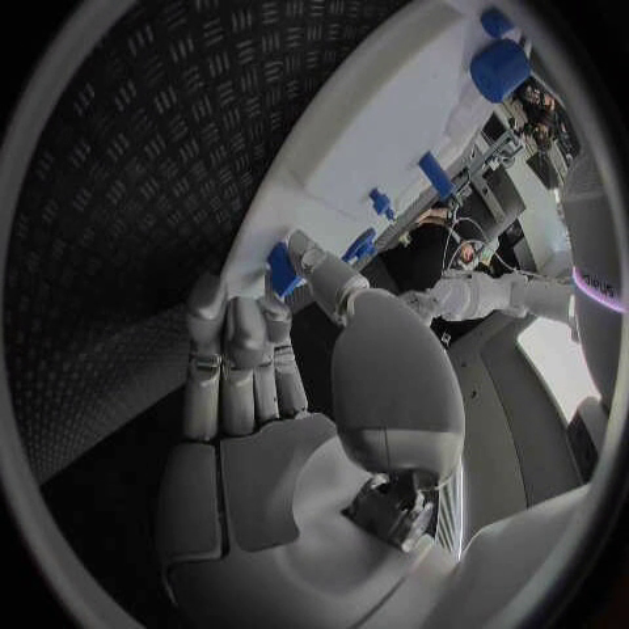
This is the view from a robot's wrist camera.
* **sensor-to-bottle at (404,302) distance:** Bottle not visible.
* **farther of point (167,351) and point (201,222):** Point (167,351).
